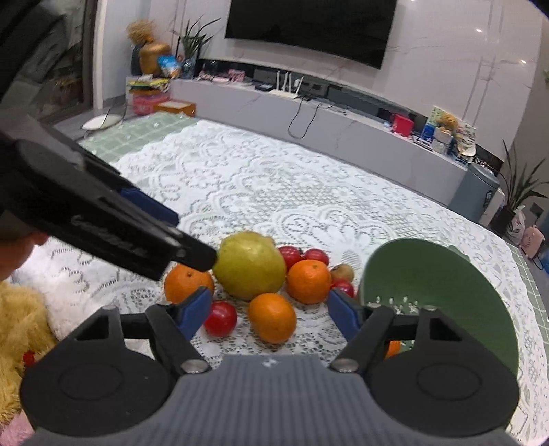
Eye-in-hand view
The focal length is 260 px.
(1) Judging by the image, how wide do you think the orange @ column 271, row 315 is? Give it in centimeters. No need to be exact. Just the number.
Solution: 4
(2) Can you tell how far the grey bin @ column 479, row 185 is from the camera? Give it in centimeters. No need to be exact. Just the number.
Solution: 115
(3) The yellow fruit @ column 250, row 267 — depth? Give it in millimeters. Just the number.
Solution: 219
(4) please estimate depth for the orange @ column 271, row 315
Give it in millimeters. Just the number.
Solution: 198
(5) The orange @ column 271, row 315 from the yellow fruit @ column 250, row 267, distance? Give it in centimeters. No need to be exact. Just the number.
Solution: 5
